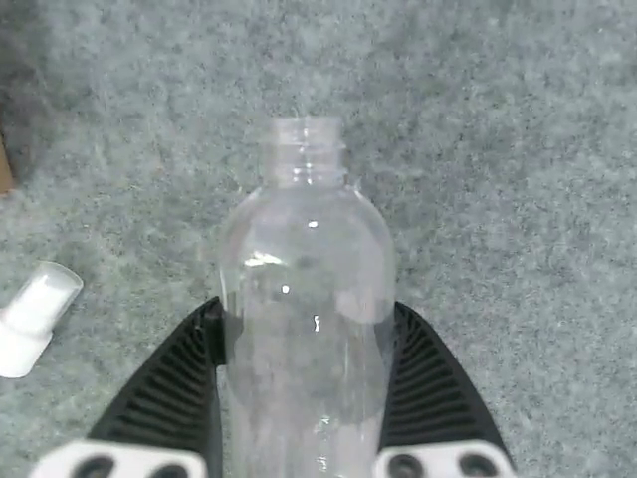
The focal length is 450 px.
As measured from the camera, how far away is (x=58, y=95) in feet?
0.57

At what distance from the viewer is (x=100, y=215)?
0.601 feet

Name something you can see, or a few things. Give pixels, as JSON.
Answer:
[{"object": "bottle", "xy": [305, 239]}]

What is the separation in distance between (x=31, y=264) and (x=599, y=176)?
247 millimetres

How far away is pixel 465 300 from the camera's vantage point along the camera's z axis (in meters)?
0.21

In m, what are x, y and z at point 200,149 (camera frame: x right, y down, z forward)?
(-0.052, -0.037, 0.183)

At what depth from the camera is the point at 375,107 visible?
0.19 meters

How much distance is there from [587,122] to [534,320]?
3.61 inches

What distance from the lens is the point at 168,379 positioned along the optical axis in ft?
0.32

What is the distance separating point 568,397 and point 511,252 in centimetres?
7.9

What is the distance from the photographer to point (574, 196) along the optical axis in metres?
0.20

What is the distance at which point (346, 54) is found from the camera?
0.18 metres

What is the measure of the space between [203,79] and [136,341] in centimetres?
11.2

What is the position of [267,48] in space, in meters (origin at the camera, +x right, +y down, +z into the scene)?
(-0.024, -0.077, 0.181)

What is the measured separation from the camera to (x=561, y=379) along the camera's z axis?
0.22m
